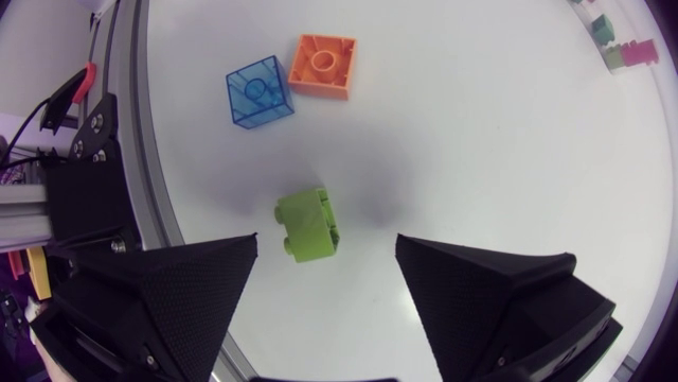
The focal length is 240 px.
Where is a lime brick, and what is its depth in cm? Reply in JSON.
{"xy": [308, 224], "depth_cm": 10.7}
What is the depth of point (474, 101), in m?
0.128
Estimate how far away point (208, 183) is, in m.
0.146
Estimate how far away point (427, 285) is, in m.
0.078
